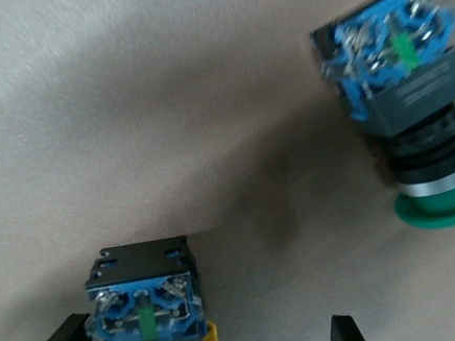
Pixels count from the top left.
1. Across and up/down, how far is the green-capped button @ <411, 94> from where the TCP is pointing?
A: left 6 cm / up 9 cm
B: right 6 cm / up 9 cm
C: right 6 cm / down 9 cm
D: left 6 cm / down 9 cm
B
2. The gripper needs to line up with the red-capped button @ <148, 318>; what side-to-side move does that take?
left 2 cm
3. Do the fingers need to come up or go down in the wrist cam's view to aim at the red-capped button @ <148, 318>?
A: down
B: up
B
